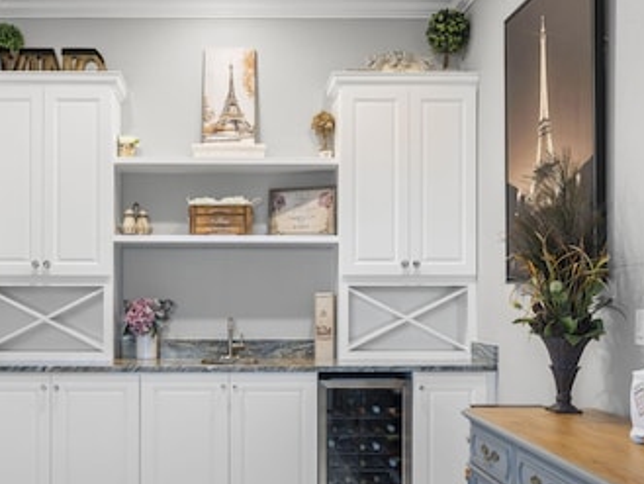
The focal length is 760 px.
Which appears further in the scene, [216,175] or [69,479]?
[216,175]

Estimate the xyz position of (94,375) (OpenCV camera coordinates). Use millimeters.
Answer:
(-1164, 680, 3776)

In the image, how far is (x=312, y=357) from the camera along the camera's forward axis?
173 inches

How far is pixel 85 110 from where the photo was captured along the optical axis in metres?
4.03

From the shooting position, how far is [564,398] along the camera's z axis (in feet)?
8.60

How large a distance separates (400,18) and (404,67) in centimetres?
46

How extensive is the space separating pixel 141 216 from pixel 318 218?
99 cm

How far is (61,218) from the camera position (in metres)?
3.97

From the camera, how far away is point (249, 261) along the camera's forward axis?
4475mm

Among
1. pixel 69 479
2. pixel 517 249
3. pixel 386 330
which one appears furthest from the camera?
pixel 386 330

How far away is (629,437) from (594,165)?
1.02 metres

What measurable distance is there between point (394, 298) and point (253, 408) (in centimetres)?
111

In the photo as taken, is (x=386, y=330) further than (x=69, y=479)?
Yes

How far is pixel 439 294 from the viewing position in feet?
14.8

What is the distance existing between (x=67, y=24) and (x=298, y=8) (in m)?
1.34

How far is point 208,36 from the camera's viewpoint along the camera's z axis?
4.52 m

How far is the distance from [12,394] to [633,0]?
3.18m

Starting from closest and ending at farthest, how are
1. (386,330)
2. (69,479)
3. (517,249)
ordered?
(517,249) < (69,479) < (386,330)

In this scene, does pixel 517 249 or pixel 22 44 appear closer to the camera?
pixel 517 249

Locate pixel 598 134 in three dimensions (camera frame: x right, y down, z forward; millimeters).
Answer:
(948, -367, 2832)

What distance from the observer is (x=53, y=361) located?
156 inches

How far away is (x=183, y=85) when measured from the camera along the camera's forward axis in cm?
449

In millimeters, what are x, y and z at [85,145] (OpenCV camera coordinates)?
(-1264, -513, 4012)
